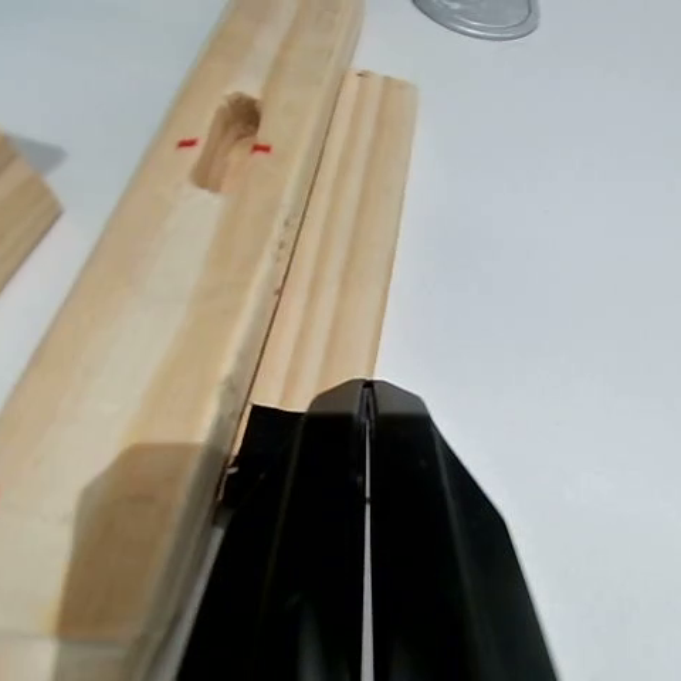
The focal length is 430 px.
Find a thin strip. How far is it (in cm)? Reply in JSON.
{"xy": [352, 213], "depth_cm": 13.1}
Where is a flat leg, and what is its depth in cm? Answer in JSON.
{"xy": [155, 342], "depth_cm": 9.1}
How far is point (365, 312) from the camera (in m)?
0.117
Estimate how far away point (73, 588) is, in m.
0.069
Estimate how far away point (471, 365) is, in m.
0.126
